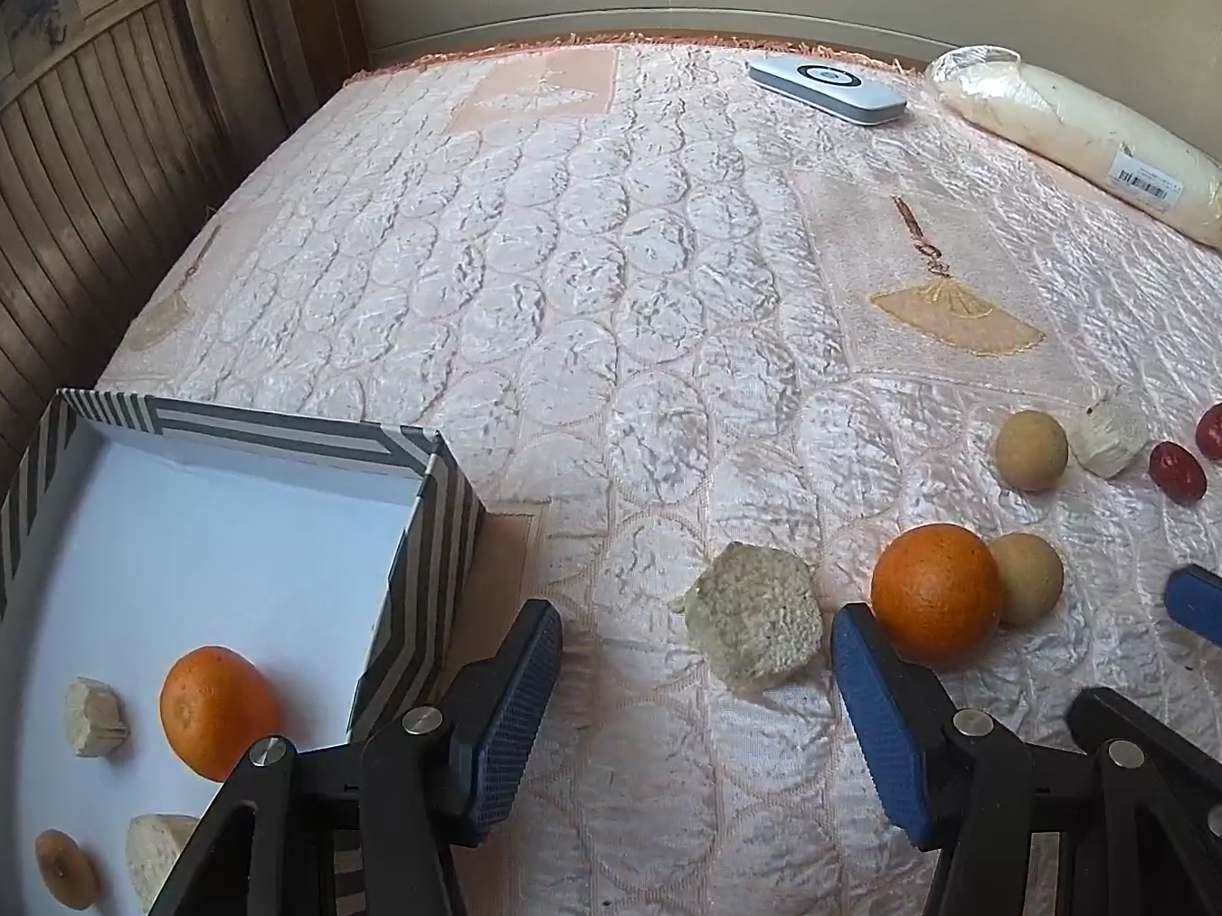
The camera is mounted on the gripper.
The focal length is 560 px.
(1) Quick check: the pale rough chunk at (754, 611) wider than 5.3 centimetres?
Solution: no
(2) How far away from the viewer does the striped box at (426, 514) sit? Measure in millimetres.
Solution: 102 millimetres
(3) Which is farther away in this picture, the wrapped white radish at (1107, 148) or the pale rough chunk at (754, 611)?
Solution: the wrapped white radish
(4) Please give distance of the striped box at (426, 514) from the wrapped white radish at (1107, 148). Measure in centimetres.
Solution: 42.2 centimetres
